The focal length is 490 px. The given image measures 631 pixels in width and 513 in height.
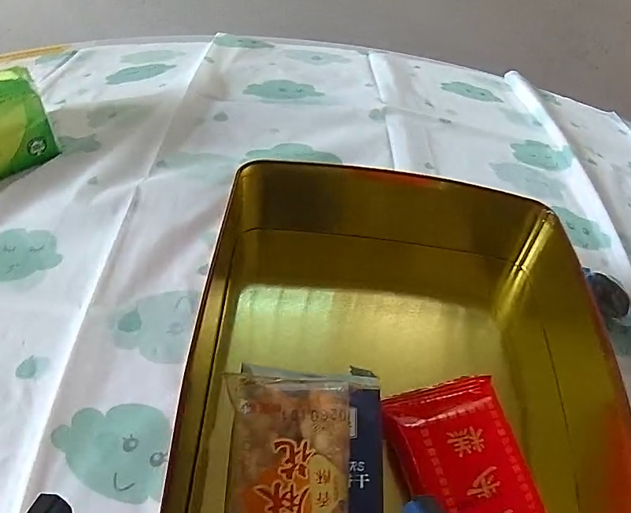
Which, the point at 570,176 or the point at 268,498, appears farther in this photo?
the point at 570,176

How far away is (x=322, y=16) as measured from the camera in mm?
1104

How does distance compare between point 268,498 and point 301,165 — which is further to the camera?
point 301,165

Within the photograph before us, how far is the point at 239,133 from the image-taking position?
14.44 inches

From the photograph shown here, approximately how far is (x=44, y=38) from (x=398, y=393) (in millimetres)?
1371

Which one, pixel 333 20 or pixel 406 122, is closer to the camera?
pixel 406 122

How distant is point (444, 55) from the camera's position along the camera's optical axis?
44.96 inches

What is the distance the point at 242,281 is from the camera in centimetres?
25.3

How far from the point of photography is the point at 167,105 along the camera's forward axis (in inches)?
15.45

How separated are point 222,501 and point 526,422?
0.491 feet

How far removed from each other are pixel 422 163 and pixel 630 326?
7.41 inches

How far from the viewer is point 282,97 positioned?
0.418 m

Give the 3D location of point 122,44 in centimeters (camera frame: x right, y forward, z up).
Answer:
(-21.9, 52.5, 27.3)

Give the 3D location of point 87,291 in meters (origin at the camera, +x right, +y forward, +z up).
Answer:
(-0.122, 0.241, -0.015)

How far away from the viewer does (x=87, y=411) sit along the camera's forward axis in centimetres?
19.2

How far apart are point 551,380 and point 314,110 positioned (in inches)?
11.05

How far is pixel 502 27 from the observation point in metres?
1.069

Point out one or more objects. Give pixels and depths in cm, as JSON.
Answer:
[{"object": "tin", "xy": [398, 184], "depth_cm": 25.7}]
